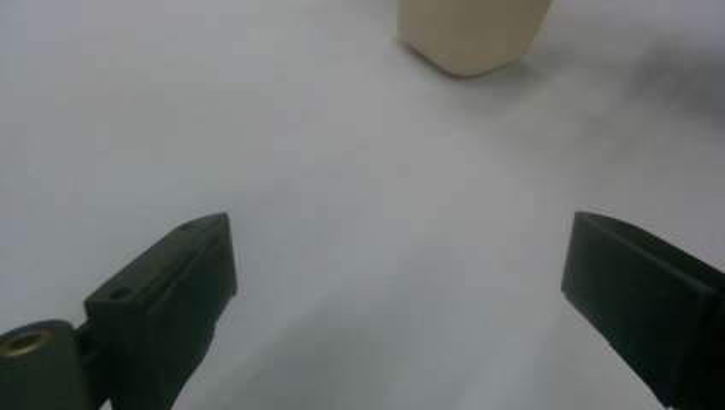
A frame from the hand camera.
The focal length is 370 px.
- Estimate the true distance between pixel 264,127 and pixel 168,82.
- About 2.7 in.
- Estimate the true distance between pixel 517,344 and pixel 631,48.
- About 12.2 in.
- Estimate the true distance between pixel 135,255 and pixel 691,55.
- About 17.4 in.
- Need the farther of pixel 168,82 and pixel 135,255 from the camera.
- Pixel 168,82.
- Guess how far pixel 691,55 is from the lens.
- About 12.7 in.
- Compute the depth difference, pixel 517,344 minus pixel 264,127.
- About -2.4 in.
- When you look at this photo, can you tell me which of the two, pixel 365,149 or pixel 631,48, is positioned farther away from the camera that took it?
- Pixel 631,48.
